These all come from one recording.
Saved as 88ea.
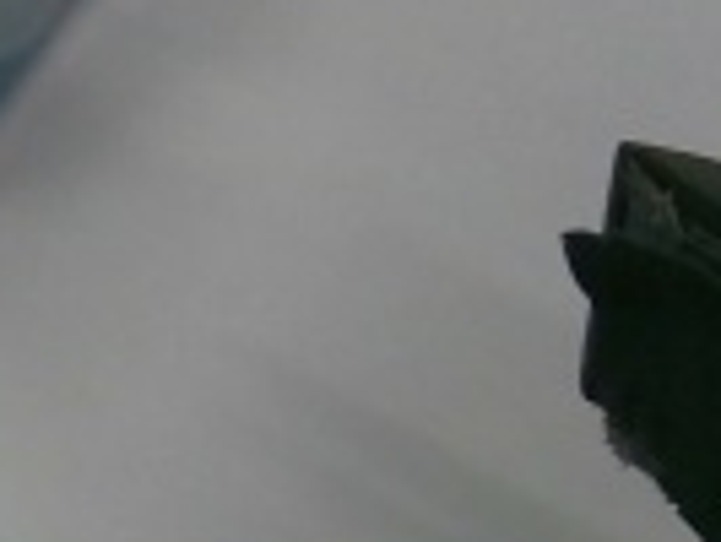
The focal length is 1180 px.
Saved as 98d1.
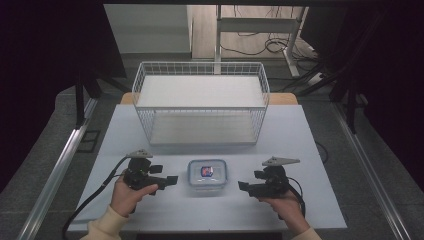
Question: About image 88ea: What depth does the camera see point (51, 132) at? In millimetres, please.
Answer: Point (51, 132) has a depth from the camera of 181mm.

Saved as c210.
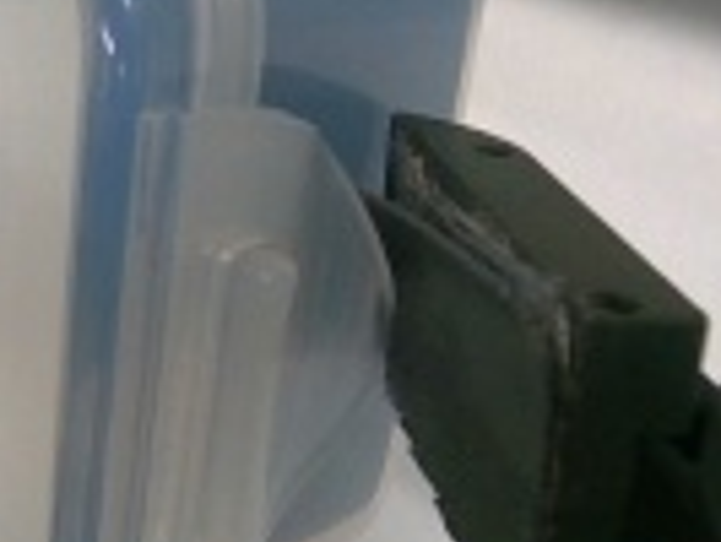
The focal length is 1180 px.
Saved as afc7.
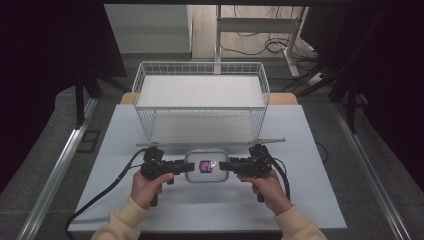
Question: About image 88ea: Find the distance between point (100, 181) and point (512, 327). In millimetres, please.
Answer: Going straight from point (100, 181) to point (512, 327) covers 63mm.

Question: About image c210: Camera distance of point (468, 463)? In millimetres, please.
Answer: Point (468, 463) sits 85mm from the camera.

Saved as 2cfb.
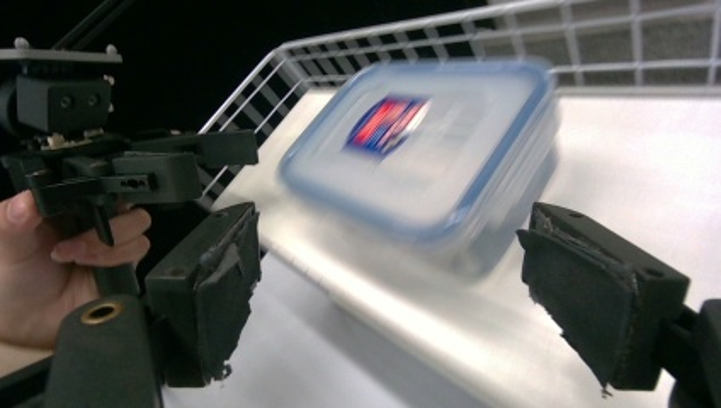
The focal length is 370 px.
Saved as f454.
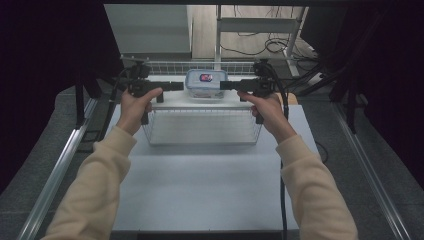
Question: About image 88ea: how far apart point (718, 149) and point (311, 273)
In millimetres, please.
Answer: Between point (718, 149) and point (311, 273), the distance is 56mm.

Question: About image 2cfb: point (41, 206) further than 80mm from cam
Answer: yes

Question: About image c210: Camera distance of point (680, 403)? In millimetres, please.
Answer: From where the picture was taken, point (680, 403) is about 76mm away.

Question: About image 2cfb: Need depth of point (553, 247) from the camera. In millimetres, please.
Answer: Point (553, 247) lies at roughly 84mm from the camera.

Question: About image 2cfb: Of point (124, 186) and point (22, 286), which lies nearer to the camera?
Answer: Looking at point (124, 186) and point (22, 286), what sits nearer the lens is point (124, 186).

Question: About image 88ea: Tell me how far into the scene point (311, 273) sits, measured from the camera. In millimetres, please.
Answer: Judging by eye, point (311, 273) is 169mm from the camera.

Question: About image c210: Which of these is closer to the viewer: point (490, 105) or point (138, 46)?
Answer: Between point (490, 105) and point (138, 46), the one that comes first in depth is point (138, 46).

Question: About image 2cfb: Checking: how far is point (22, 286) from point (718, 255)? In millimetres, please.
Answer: distance from point (22, 286) to point (718, 255) is roughly 419mm

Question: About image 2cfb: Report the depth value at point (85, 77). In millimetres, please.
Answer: Point (85, 77) sits 223mm from the camera.

